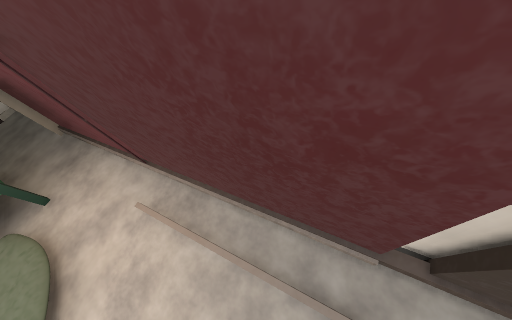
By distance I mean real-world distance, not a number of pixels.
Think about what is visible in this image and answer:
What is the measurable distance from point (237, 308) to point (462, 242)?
1.097 m

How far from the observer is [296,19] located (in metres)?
0.242

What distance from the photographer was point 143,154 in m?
1.569

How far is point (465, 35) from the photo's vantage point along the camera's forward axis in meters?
0.189

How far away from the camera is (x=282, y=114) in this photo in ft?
1.334

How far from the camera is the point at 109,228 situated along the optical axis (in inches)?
63.12

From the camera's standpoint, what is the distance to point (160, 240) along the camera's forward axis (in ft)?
4.728

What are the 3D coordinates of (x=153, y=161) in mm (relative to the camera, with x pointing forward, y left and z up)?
(1648, 860, -13)

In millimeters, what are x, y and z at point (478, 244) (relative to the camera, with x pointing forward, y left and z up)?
(701, -795, -302)

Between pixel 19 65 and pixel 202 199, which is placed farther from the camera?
pixel 202 199

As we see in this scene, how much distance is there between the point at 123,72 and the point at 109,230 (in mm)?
1555

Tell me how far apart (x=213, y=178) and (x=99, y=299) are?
1.160 m

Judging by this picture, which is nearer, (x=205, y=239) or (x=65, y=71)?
(x=65, y=71)

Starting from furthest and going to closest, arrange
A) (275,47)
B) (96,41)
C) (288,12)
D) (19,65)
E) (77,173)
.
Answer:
(77,173) → (19,65) → (96,41) → (275,47) → (288,12)

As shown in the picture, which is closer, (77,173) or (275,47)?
(275,47)

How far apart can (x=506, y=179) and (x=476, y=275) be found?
65.5 centimetres

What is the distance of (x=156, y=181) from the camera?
1739 mm

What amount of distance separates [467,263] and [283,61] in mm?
976

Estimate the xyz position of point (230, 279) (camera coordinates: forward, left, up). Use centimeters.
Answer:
(119.9, 15.6, -73.0)

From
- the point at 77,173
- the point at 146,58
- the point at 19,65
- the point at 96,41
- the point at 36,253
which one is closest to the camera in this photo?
the point at 146,58

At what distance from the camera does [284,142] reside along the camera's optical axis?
0.495 meters

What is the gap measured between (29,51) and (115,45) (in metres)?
0.604

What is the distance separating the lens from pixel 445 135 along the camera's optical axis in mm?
287
